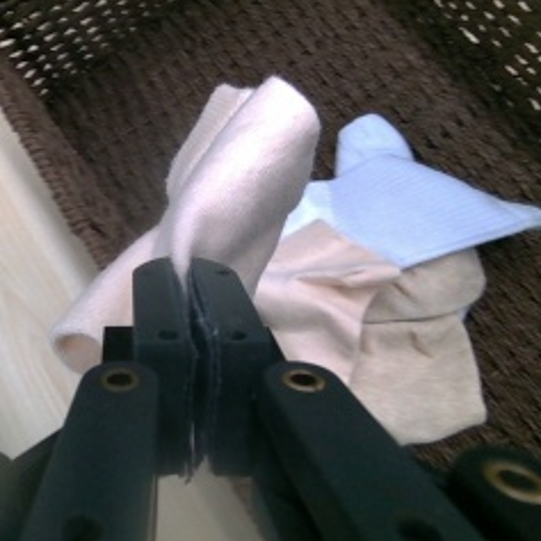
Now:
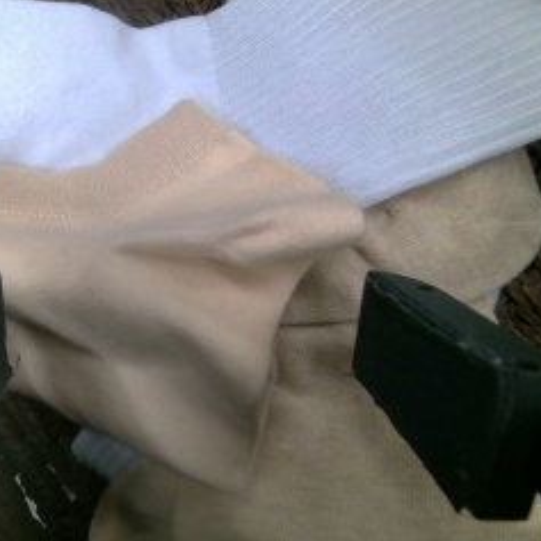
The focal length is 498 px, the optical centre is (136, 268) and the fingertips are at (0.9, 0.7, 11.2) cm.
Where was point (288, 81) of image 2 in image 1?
[366, 214]
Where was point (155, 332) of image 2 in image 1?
[311, 313]
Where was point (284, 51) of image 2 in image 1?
[364, 201]
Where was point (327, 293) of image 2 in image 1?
[384, 307]
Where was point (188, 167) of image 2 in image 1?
[322, 248]
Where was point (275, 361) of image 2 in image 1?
[359, 339]
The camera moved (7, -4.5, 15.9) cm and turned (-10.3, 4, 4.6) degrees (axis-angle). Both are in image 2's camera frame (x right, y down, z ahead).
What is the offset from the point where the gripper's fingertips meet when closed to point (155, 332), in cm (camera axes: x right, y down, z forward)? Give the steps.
Match in image 1: (311, 313)
Lens distortion: small
Corrected for the turn = (311, 313) rotated by (10.3, -4, -4.6) degrees = (273, 211)
Shift in y = 211 - 332 = -121 px
Pixels from centre = 211 - 268 = -57 px
Depth = (focal length · move down - pixels from centre · move ahead) / shift = (498 · (-4.5) - (-57) · 15.9) / (-121) = (-2241 - (-906.3)) / (-121) = -1334.7 / (-121) = 11.0 cm
Right of the camera = (x - centre x) · depth / focal length = (155 - 136) · 11.0 / 498 = 0.4 cm
Down from the camera = (y - centre y) · depth / focal length = (332 - 268) · 11.0 / 498 = 1.4 cm
From the fingertips = (right, down, depth) - fingertips = (0.4, 1.4, 11.0) - (0.9, 0.7, 11.2) = (-0.5, 0.7, -0.2) cm
Would the fingertips close on that exact spot? yes
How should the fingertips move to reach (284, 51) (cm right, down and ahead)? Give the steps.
Match in image 1: (364, 201)
Lens distortion: small
Corrected for the turn = (364, 201) rotated by (10.3, -4, -4.6) degrees = (322, 93)
Shift in y = 93 - 51 = 42 px
Pixels from centre = 93 - 268 = -175 px
Depth = (focal length · move down - pixels from centre · move ahead) / shift = (498 · (-4.5) - (-175) · 15.9) / 42 = (-2241 - (-2782.5)) / 42 = 541.5 / 42 = 12.9 cm
Right of the camera = (x - centre x) · depth / focal length = (284 - 136) · 12.9 / 498 = 3.8 cm
Down from the camera = (y - centre y) · depth / focal length = (51 - 268) · 12.9 / 498 = -5.6 cm
From the fingertips = (right, down, depth) - fingertips = (3.8, -5.6, 12.9) - (0.9, 0.7, 11.2) = (2.9, -6.3, 1.7) cm
Would the fingertips close on that exact spot? no
